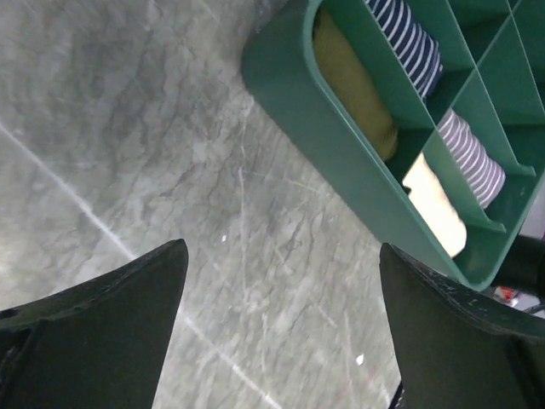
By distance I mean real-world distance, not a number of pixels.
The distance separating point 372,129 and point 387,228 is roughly 7.9 cm.
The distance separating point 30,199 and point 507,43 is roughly 34.3 cm.
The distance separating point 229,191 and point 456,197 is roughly 17.2 cm.
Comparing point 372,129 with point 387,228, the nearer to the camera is point 372,129.
